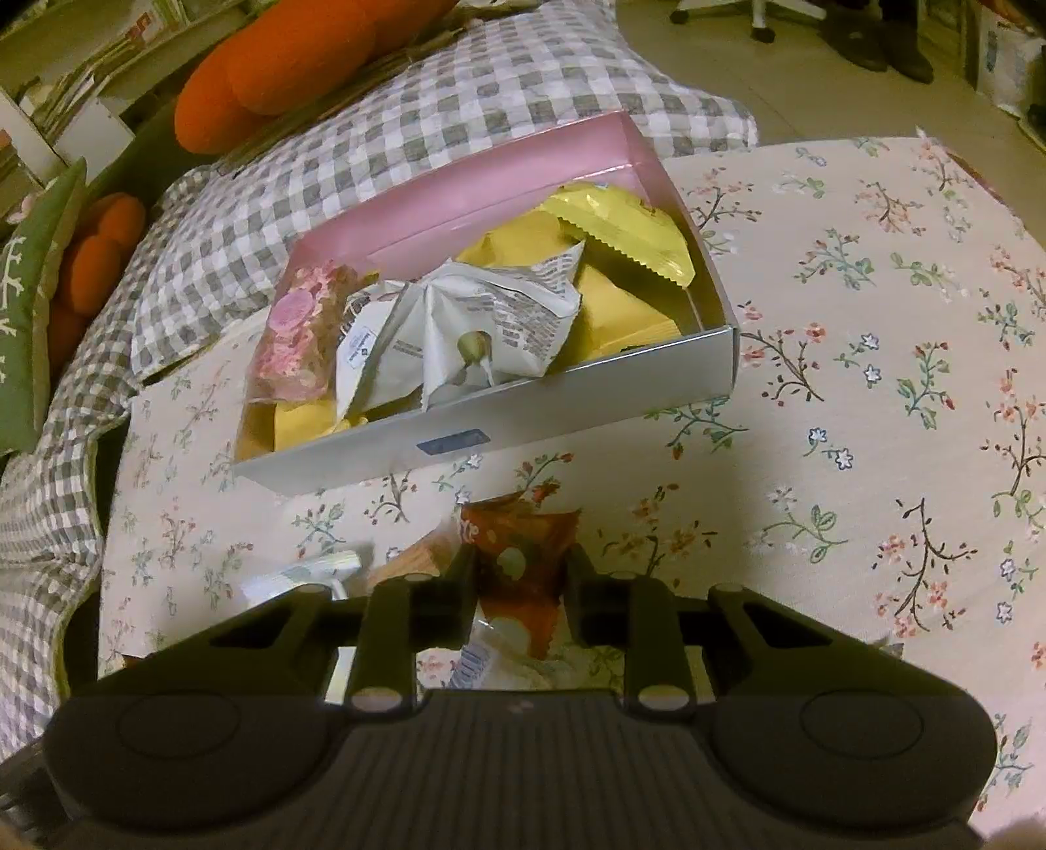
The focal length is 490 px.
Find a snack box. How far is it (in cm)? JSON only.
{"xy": [419, 222], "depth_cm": 31.9}
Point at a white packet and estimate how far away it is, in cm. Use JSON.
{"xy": [466, 329], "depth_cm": 17.6}
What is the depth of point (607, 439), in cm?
20.8
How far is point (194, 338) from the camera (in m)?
0.375
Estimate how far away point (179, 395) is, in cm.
36.1
